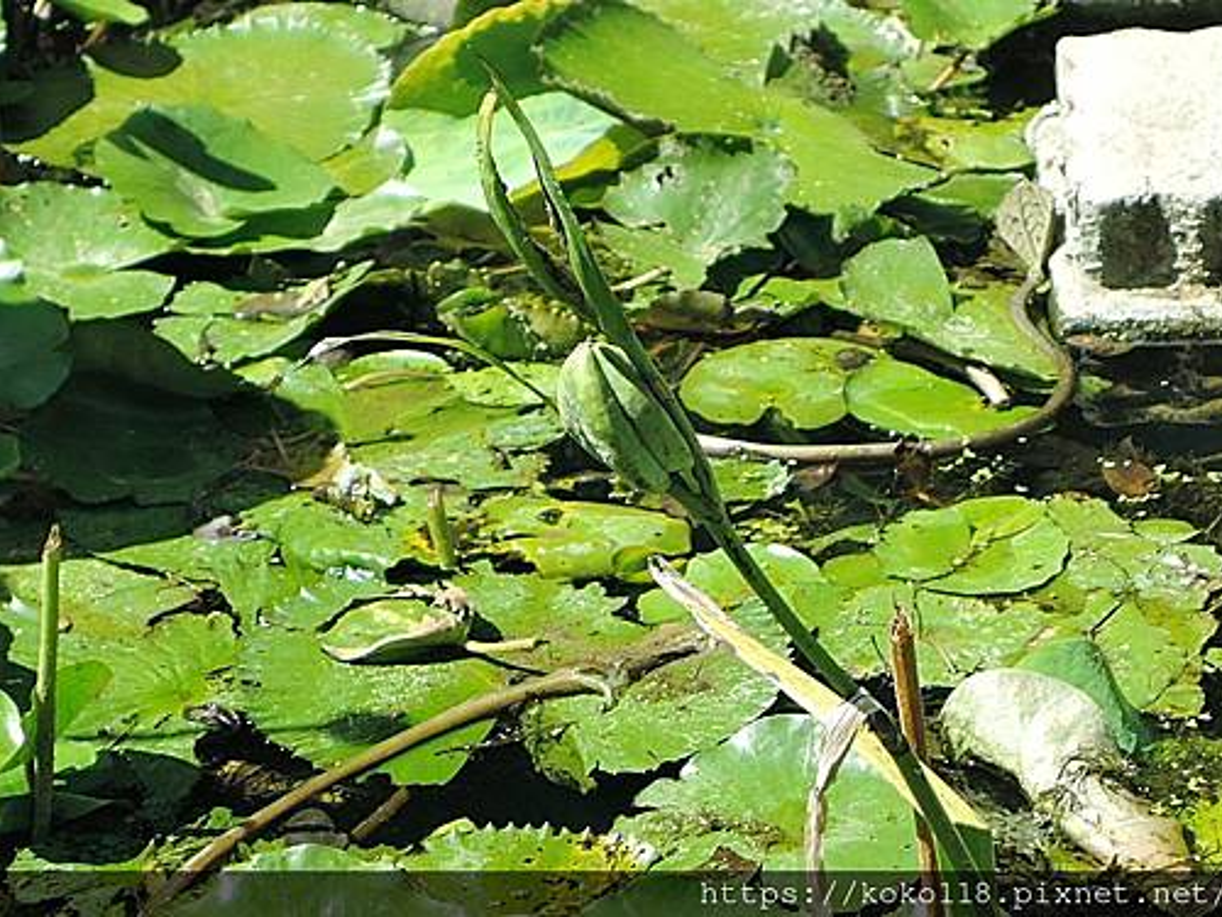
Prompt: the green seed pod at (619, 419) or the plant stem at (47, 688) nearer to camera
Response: The green seed pod

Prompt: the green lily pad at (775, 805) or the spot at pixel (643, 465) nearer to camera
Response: The spot at pixel (643, 465)

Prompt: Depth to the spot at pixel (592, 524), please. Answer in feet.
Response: 5.2ft

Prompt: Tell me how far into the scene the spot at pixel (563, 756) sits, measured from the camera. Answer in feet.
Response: 4.6ft

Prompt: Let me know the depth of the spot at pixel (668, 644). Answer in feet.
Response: 4.9ft

